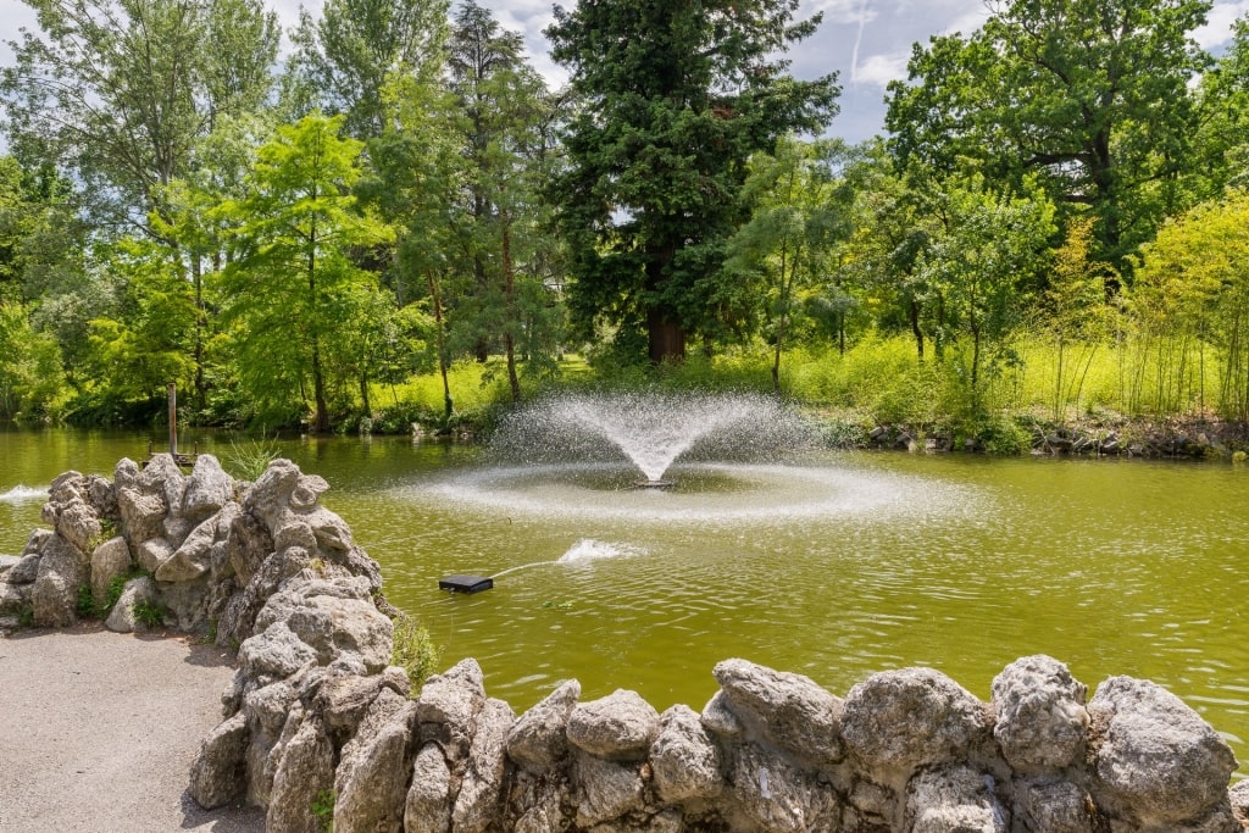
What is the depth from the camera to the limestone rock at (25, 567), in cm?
683.2
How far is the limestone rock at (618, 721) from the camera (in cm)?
325.2
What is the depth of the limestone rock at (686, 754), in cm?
318.0
